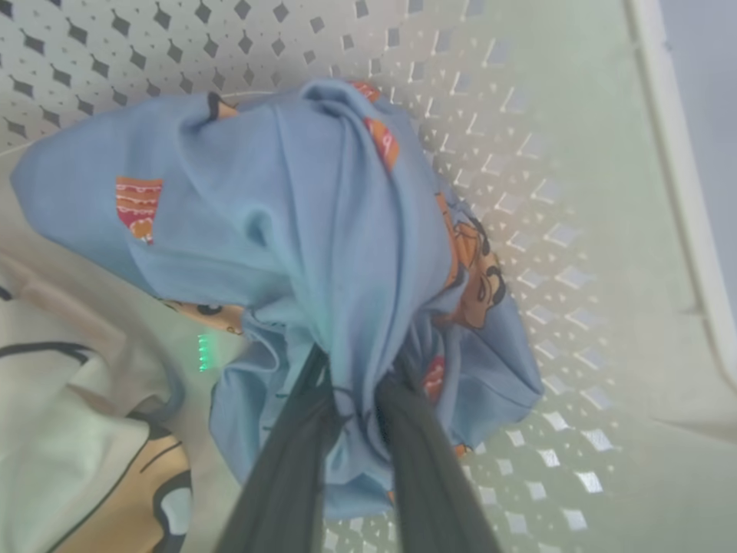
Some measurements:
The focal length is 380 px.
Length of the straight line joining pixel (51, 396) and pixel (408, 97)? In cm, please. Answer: ~13.3 cm
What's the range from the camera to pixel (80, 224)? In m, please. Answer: It's 0.122 m away.
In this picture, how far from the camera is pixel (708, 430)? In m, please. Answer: About 0.080 m.
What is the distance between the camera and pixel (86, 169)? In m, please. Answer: Approximately 0.117 m.
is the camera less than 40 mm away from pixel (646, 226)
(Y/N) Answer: N
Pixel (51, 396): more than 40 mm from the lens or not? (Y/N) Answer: Y
